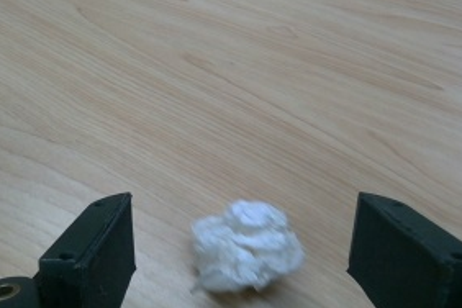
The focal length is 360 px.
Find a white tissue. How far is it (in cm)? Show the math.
Position in the image: (248, 248)
Edges: (196, 246), (299, 244)
Span in pixels = sqrt((299 - 196)^2 + (246 - 244)^2) = 103 px
True span: about 3.7 cm
Depth = focal length * true span / span in pixels = 360 * 3.7 / 103 = 12.9 cm
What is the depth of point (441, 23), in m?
0.24
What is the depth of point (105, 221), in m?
0.08
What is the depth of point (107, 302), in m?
0.08
